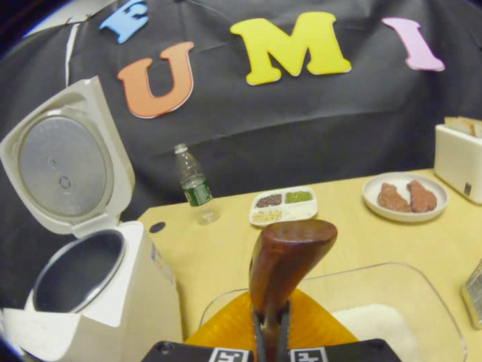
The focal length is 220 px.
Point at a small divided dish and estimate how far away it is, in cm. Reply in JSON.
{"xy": [286, 204], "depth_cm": 52.3}
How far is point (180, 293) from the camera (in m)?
0.33
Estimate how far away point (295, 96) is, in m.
0.60
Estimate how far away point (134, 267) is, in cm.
18.7
